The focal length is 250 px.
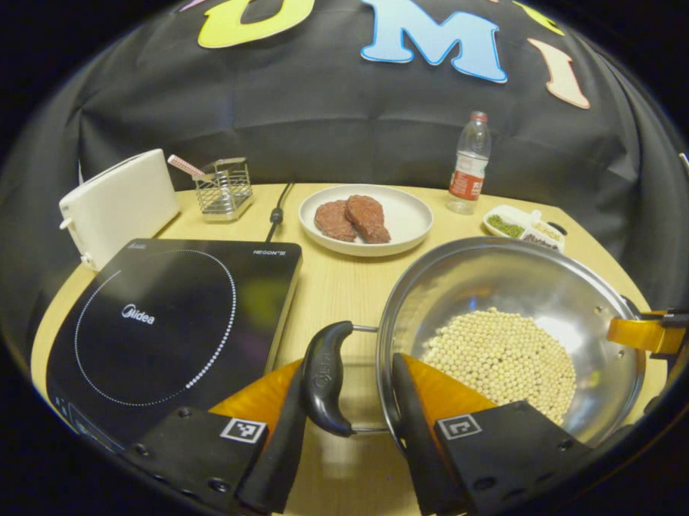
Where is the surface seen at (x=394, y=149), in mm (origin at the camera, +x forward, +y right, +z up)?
(472, 109, 269)

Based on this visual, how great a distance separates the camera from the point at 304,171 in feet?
1.700

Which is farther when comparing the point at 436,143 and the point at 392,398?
the point at 436,143

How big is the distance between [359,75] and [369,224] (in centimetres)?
38.1

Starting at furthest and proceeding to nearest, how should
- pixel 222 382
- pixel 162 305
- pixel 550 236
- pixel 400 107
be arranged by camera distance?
pixel 400 107 → pixel 550 236 → pixel 162 305 → pixel 222 382

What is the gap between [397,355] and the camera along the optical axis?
0.134 metres

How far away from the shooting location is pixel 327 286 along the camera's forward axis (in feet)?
0.903

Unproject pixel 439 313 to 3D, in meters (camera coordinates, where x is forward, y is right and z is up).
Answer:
(0.211, 0.090, -0.060)

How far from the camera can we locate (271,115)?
42.5 centimetres

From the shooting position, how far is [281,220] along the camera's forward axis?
0.358m

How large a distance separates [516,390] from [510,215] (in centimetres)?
38.7

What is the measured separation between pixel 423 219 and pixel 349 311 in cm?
21.4

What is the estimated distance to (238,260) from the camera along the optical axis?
22.1cm

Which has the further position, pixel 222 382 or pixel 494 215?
pixel 494 215

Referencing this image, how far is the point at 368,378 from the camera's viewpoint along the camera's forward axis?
0.188 meters

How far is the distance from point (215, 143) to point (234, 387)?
0.577 meters

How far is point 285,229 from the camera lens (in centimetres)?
37.2
